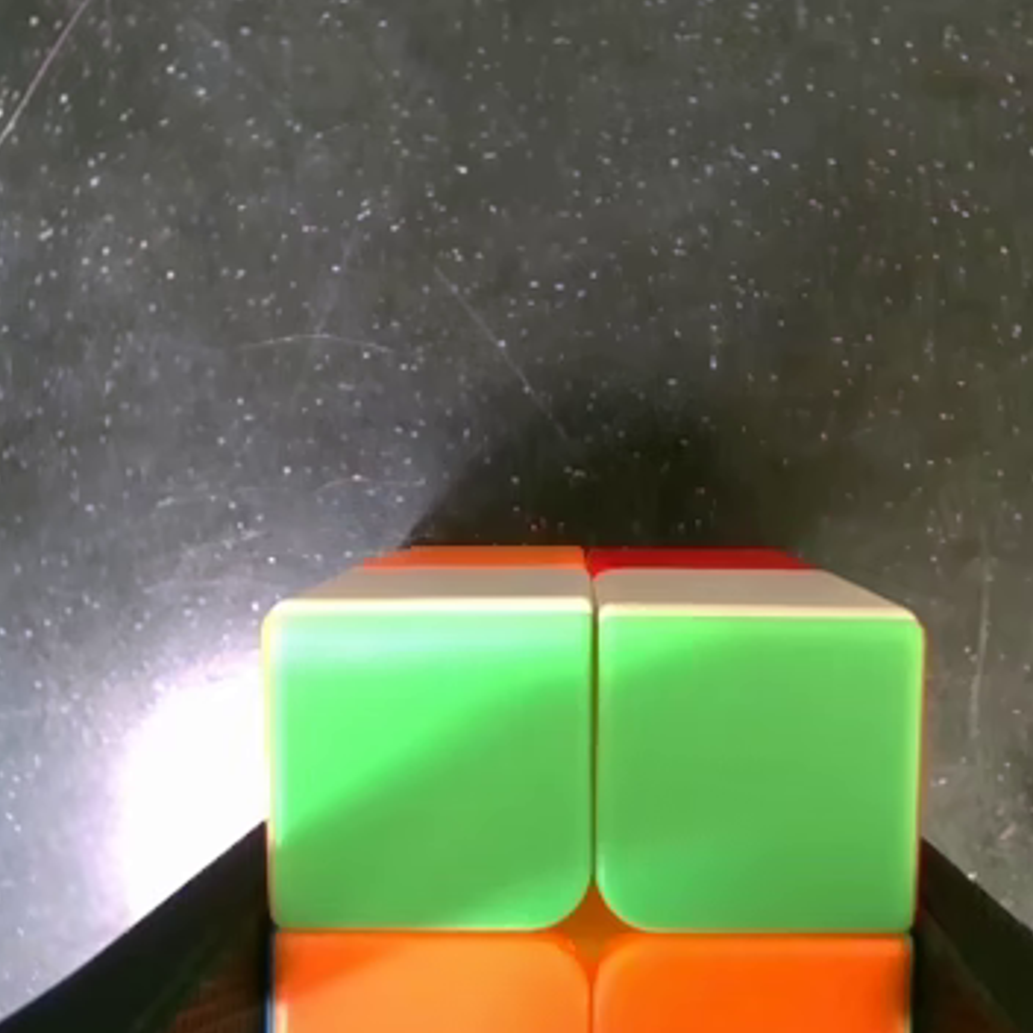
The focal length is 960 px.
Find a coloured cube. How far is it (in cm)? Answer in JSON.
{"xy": [758, 658], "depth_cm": 7.4}
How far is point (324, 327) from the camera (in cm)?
12.0
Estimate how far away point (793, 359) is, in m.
0.120
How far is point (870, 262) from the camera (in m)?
0.120
